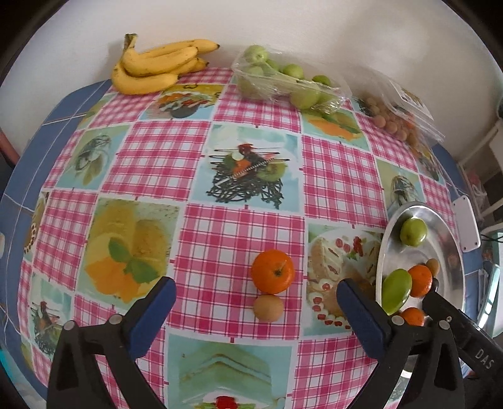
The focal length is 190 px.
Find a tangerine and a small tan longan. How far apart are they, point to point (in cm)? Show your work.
Tangerine: at (273, 271), depth ≈ 14.9 cm
Small tan longan: at (268, 307), depth ≈ 14.5 cm
Gap in the image plane ≈ 3.0 cm
Depth gap = 14.9 − 14.5 = 0.4 cm
Distance = √(gap in the image plane² + depth gap²) = √(3.0² + 0.4²) = 3.0 cm
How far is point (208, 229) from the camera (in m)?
0.185
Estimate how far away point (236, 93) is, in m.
0.273
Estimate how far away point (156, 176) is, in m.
0.200
